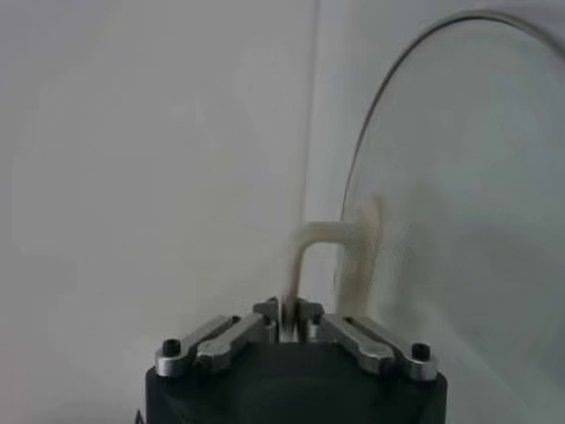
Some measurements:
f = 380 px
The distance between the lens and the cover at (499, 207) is 16 cm.
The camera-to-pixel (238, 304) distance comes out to 58 cm.
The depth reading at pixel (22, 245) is 52 cm.
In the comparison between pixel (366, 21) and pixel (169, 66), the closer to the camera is pixel (366, 21).
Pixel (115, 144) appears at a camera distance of 49 cm.
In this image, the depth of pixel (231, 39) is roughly 47 cm.
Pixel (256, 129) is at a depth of 50 cm.
